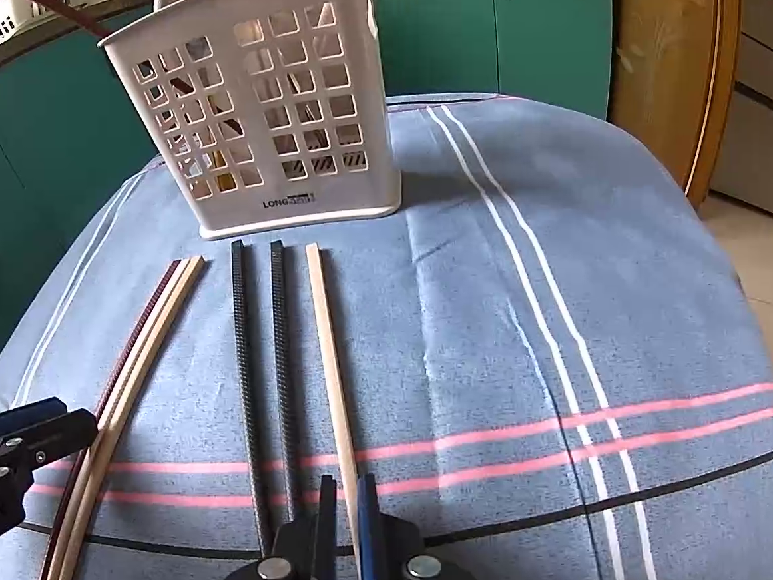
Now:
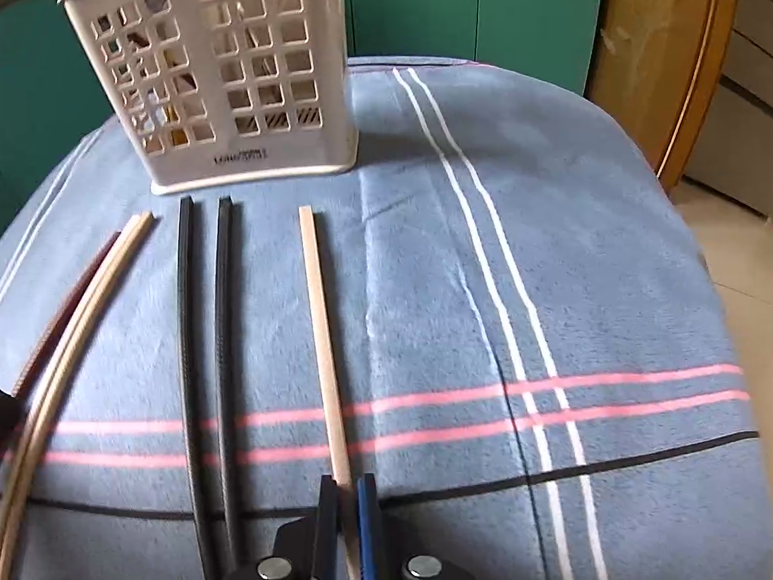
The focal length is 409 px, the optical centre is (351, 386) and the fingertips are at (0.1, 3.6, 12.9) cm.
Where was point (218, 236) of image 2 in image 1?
[272, 280]
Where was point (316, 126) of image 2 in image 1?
[362, 169]
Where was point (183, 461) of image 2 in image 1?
[249, 501]
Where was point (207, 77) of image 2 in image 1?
[252, 122]
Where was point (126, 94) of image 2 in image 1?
[171, 139]
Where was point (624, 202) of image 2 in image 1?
[659, 228]
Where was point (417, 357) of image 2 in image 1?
[474, 395]
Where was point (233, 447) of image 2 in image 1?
[299, 487]
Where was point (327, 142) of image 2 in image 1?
[374, 184]
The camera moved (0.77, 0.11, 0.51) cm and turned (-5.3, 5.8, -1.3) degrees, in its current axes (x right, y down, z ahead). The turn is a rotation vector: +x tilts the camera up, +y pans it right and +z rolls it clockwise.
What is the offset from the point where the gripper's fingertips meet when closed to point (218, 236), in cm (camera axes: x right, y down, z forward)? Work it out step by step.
Same point in image 1: (272, 280)
Lens distortion: too large to triangulate
Depth ~ 19.7 cm
Right of the camera ~ -7.0 cm
Down from the camera ~ -7.9 cm
From the fingertips = (right, down, depth) - fingertips = (-7.0, -7.9, 19.7) - (0.1, 3.6, 12.9) = (-7.1, -11.5, 6.8) cm
Between the fingers? no
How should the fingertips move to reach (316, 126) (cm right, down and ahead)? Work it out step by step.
Same point in image 1: (362, 169)
Lens distortion: too large to triangulate
Depth ~ 19.0 cm
Right of the camera ~ -1.9 cm
Down from the camera ~ -14.2 cm
From the fingertips = (right, down, depth) - fingertips = (-1.9, -14.2, 19.0) - (0.1, 3.6, 12.9) = (-2.0, -17.8, 6.1) cm
Between the fingers? no
